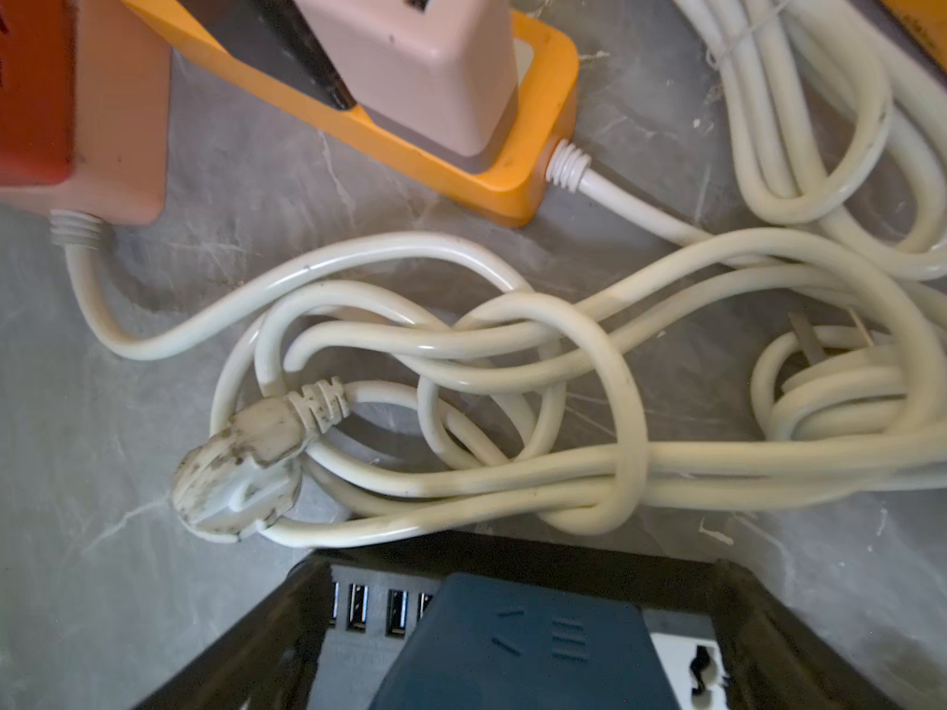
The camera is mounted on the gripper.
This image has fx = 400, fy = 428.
### What is the forward (approach-axis) distance from the jaw tips to the socket near (361, 614)?
about 0.010 m

### Find the gripper displacement, left-right and up-down in the camera view, that aligns it with the socket near (361, 614).
0.044 m to the left, 0.028 m down

